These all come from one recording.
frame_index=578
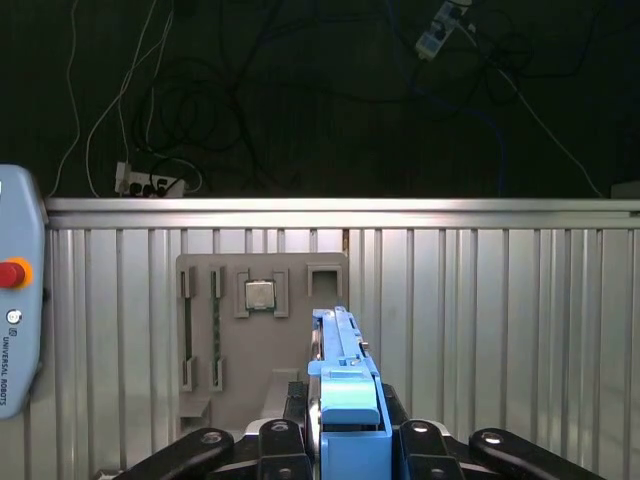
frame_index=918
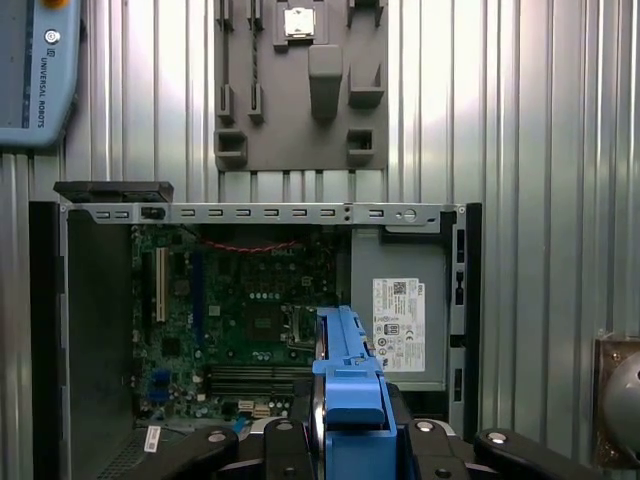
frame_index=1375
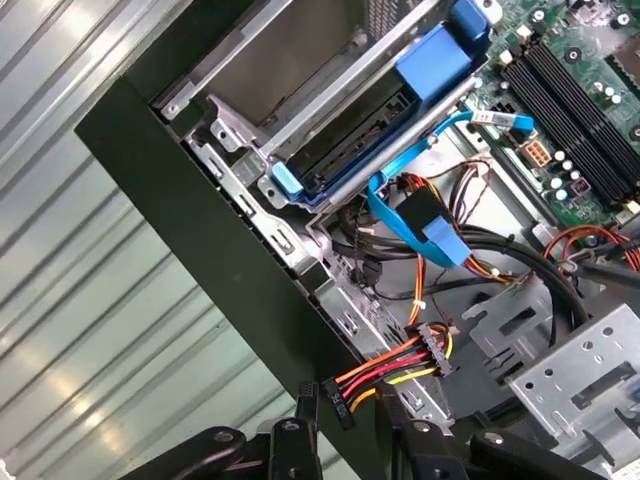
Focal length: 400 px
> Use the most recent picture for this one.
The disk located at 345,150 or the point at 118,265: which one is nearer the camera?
the disk located at 345,150
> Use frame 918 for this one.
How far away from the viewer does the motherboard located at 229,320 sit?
about 46.6 centimetres
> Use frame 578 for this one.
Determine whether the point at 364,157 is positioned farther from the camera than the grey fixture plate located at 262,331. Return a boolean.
true
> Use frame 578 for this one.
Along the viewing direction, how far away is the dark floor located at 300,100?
about 130.2 centimetres
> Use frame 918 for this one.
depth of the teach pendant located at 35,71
about 44.3 centimetres
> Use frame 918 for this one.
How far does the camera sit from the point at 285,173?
about 47.8 centimetres
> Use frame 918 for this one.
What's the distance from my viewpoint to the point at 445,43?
about 47.2 centimetres
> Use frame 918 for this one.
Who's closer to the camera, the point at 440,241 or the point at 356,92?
the point at 440,241
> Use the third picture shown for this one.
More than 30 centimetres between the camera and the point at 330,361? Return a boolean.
false
